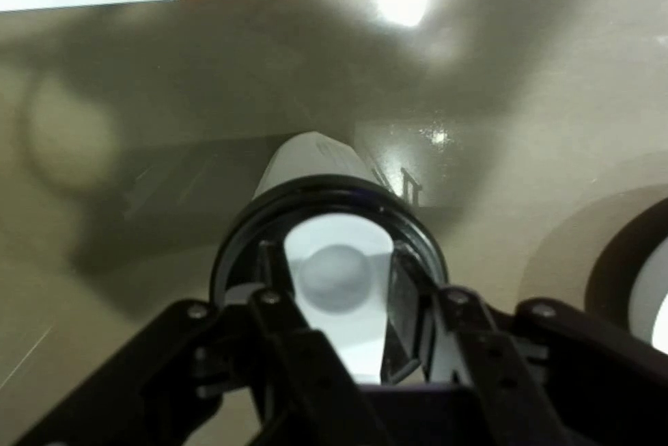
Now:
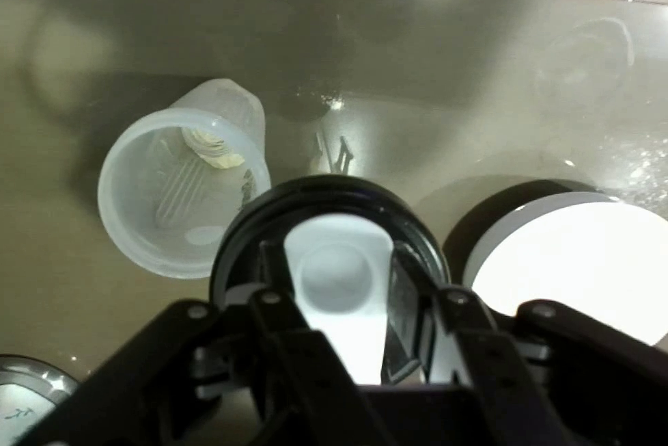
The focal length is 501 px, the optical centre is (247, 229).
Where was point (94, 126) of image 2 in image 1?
[166, 205]
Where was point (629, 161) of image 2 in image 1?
out of view
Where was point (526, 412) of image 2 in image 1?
on the gripper
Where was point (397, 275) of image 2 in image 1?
on the gripper
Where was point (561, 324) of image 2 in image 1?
on the gripper
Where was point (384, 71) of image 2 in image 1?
[488, 94]
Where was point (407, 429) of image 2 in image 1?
on the gripper
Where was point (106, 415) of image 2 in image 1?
on the gripper
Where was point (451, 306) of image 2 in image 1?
on the gripper
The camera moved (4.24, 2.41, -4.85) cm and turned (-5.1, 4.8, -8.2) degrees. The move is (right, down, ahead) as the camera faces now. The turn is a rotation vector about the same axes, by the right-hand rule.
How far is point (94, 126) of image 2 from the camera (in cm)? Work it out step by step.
Match in image 1: (166, 205)
Lens distortion: small
With the camera's turn undone = (166, 205) rotated by (5.1, -4.8, 8.2) degrees = (129, 145)
Parallax in x = 129 - 94 = 35 px
Pixels from centre = 129 - 247 = -118 px
Depth = (focal length * move right - pixels from centre * move ahead) / parallax = (501 * 4.24 - (-118) * (-4.85)) / 35 = (2124.24 - 572.3) / 35 = 1551.94 / 35 = 44.3 cm
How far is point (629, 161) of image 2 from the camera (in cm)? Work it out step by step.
Match in image 1: out of view, so can't triangulate
Depth by eye: about 41.7 cm
